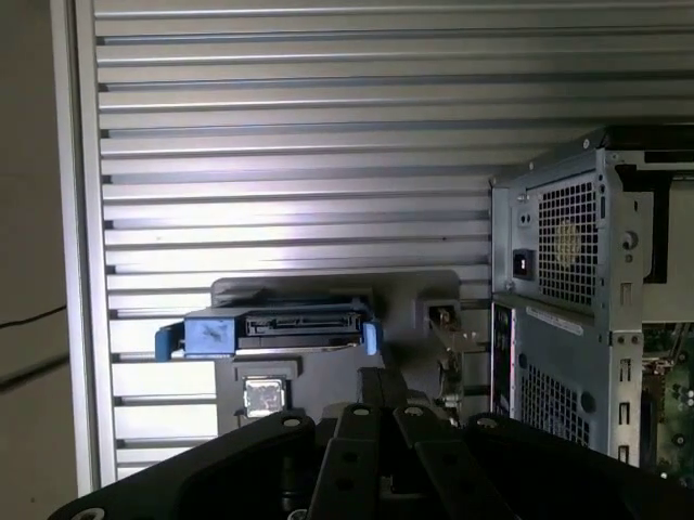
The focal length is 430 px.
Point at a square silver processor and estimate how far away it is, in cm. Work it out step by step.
Pixel: (264, 394)
Opposite edges: (244, 398), (285, 398)
Size in the image = 285 - 244 = 41 px
True size ≈ 3.5 cm
Depth = focal length × true size / size in the image = 430 × 3.5 / 41 = 36.7 cm
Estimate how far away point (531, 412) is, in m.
0.299
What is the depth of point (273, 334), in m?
0.228
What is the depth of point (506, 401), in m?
0.340
